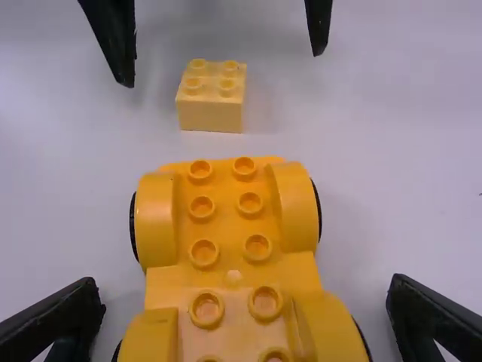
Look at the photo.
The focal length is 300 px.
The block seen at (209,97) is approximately 32 millimetres in width.
